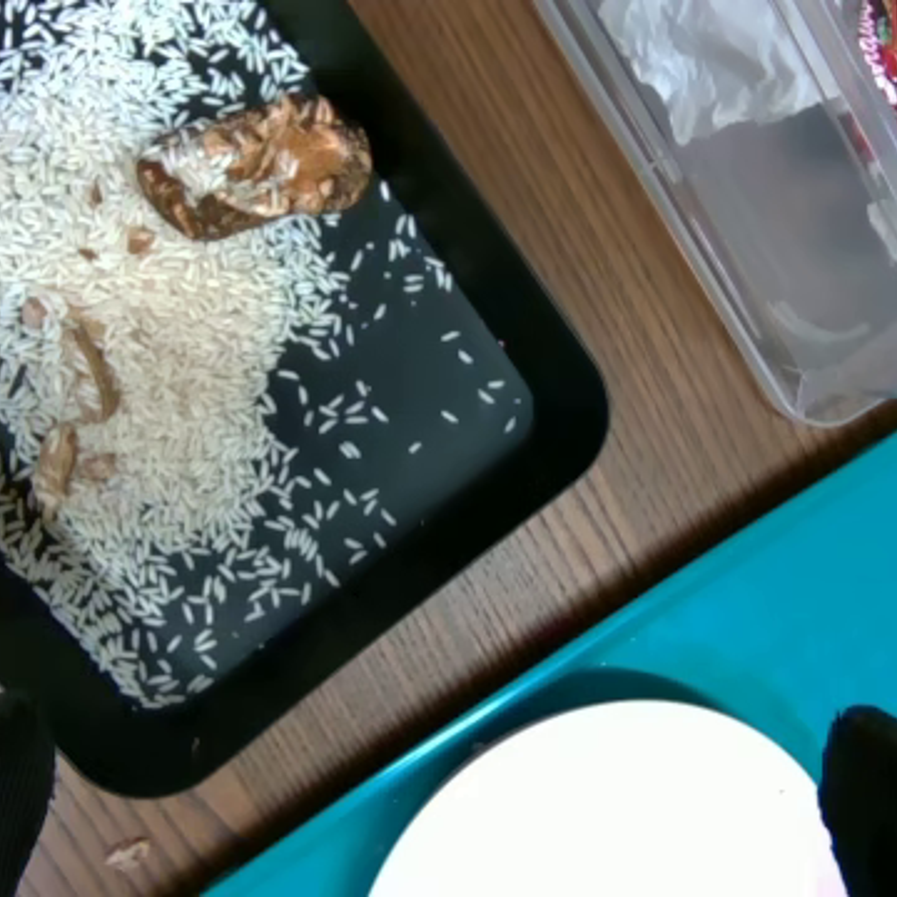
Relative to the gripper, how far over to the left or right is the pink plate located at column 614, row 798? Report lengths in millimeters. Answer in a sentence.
The left/right displacement of the pink plate located at column 614, row 798 relative to the tool tip is 62mm right.
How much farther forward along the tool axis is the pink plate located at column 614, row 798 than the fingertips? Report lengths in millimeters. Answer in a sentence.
To be level with the pink plate located at column 614, row 798, the gripper must still advance 132mm.
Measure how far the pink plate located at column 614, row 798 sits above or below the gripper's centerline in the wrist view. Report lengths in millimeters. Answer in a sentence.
Looking through the wrist camera, the vertical separation between the gripper's forward line and the pink plate located at column 614, row 798 is 163mm down.
